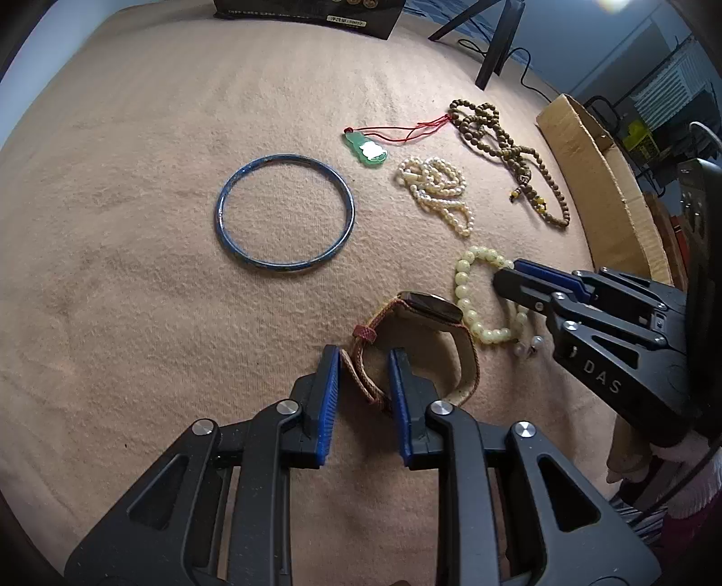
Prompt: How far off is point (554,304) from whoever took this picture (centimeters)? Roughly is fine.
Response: I'd estimate 11cm.

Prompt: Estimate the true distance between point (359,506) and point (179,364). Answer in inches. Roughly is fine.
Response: roughly 4in

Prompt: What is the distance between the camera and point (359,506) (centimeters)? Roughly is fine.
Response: Point (359,506) sits about 10cm away.

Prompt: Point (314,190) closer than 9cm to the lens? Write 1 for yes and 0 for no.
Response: 0

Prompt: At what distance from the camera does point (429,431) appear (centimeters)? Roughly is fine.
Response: I'd say 7cm.

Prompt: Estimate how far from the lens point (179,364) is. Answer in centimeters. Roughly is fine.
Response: That's 10cm.

